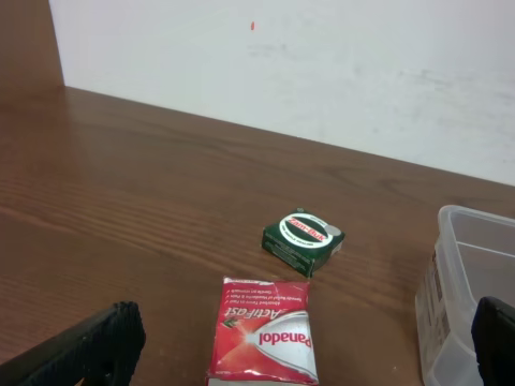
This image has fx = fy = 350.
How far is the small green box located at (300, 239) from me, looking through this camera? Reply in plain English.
About 34.3 cm from the camera.
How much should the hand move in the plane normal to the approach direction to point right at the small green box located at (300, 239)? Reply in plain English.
You'd move 0.1 cm to the right and 11.9 cm down.
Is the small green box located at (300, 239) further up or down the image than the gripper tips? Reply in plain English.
In the image, the small green box located at (300, 239) appears further up.
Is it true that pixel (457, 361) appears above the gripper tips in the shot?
No.
